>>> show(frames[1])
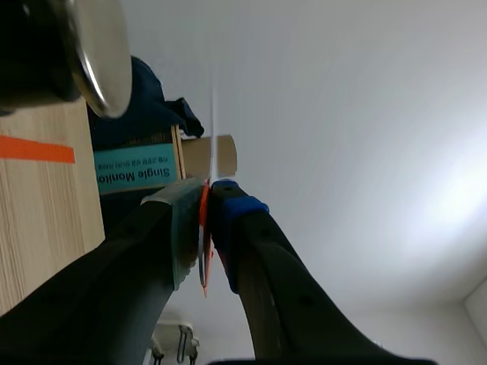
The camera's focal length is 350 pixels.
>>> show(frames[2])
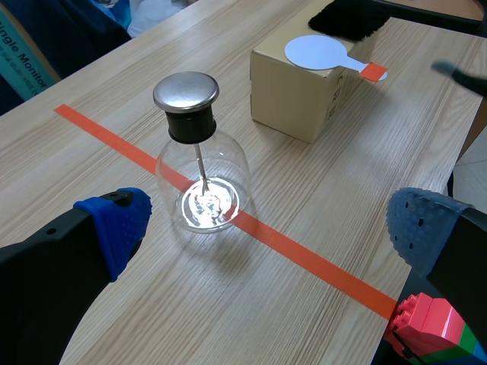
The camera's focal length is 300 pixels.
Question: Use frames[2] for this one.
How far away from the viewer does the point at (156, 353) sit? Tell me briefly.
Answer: 25.8 cm or so.

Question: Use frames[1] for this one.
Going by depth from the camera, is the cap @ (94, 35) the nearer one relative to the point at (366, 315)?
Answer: yes

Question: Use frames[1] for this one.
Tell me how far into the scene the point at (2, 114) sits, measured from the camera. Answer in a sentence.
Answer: It's 10.5 cm away.

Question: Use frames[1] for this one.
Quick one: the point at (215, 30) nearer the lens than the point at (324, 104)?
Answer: yes

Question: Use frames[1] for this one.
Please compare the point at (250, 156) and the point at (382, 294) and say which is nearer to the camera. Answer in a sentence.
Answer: The point at (250, 156) is in front.

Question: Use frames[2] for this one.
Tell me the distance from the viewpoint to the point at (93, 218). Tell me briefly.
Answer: Close to 8.4 cm.

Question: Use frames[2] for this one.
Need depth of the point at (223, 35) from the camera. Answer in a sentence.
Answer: Its depth is about 56.7 cm.

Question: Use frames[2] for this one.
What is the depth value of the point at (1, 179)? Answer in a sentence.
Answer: That's 38.4 cm.

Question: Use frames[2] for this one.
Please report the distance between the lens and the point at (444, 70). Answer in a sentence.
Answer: It's 47.0 cm away.

